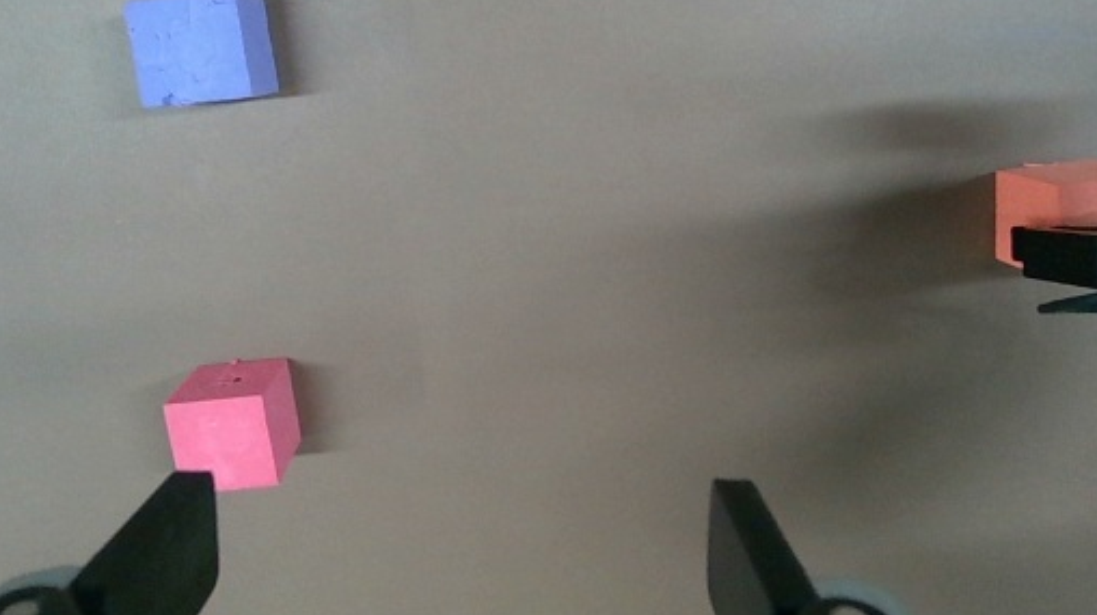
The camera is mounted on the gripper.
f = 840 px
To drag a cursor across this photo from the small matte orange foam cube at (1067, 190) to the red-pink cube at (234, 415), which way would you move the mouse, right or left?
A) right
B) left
B
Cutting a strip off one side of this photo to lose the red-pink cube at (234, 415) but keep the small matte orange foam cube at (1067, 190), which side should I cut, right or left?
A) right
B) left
B
